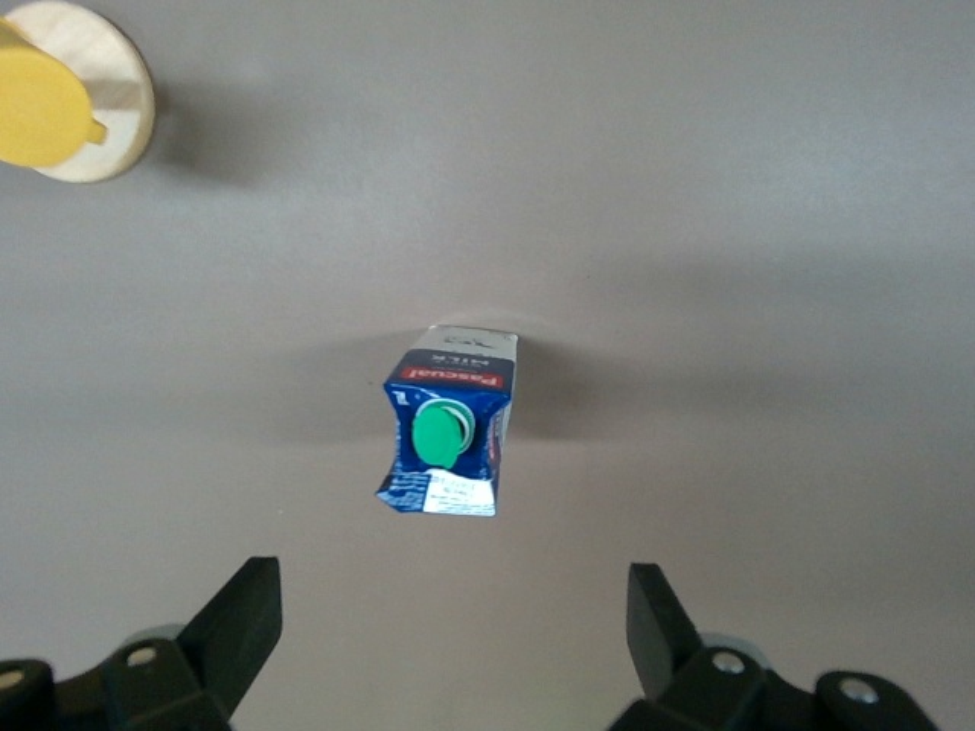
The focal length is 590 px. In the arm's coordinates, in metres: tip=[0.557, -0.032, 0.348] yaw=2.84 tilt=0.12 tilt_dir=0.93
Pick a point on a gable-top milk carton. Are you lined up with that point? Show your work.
Gable-top milk carton: pixel (445, 425)
Spot straight below the gripper: (484, 429)
Gap right in the picture ≈ -0.020 m
Gap up in the picture ≈ 0.004 m
Picture right, in the arm's axes = (cos(yaw), sin(yaw)) = (cos(2.84), sin(2.84)) = (-0.955, 0.297)
Picture up, in the arm's axes = (-sin(yaw), cos(yaw)) = (-0.297, -0.955)
Move = gap right × picture right + gap up × picture up = -0.020 × (-0.955, 0.297) + 0.004 × (-0.297, -0.955) = (0.018, -0.010) m
Goal = tip + move = (0.557, -0.032) + (0.018, -0.010) = (0.575, -0.042) m
Length of the move = √(0.018² + (-0.010)²) = 0.021 m
Lined up (within 0.02 m)? 0.021 ≥ 0.02, so no
